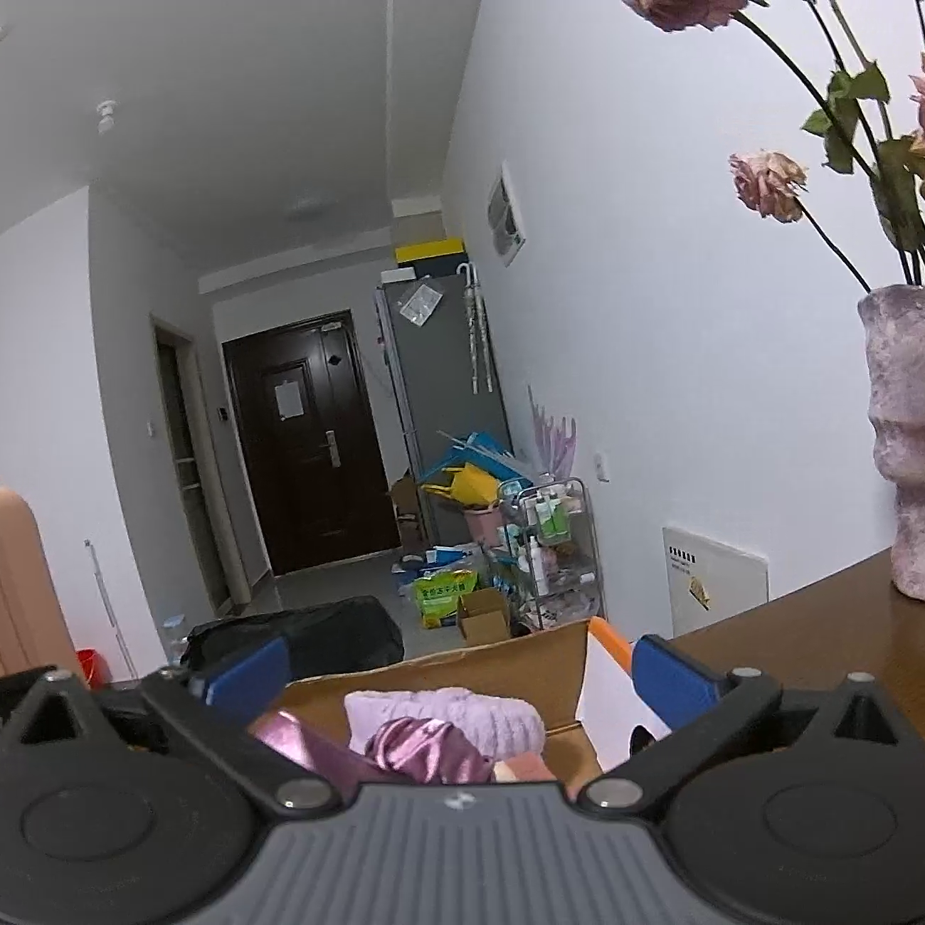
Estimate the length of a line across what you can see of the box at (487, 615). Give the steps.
True size ≈ 19.7 cm
Opposite edges: (458, 622), (509, 611)
Size in the image = √((509 - 458)² + (622 - 611)²) = 52 px
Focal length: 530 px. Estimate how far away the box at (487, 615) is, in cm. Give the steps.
Depth = focal length × true size / size in the image = 530 × 19.7 / 52 = 200.8 cm
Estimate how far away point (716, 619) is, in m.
1.092
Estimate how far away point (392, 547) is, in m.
4.670
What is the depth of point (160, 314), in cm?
296.5
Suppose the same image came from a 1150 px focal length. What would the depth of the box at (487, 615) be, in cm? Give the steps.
Depth = focal length × true size / size in the image = 1150 × 19.7 / 52 = 435.7 cm
